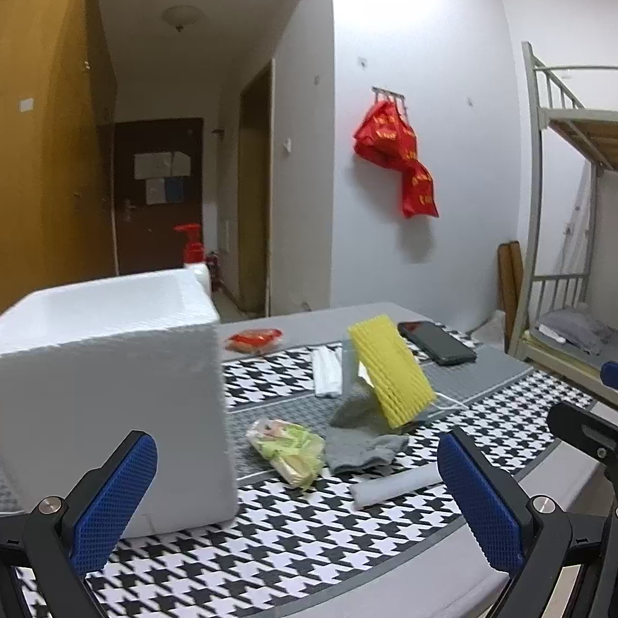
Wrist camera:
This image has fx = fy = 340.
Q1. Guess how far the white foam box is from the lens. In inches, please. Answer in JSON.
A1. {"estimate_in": 6.5}

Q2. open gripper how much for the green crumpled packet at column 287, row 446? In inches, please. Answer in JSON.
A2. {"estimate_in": 1.8}

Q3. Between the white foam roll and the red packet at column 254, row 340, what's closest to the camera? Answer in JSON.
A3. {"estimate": "white foam roll"}

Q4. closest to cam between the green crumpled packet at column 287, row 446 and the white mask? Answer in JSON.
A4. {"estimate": "green crumpled packet"}

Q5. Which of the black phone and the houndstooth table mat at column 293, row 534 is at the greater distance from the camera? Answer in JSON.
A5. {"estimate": "black phone"}

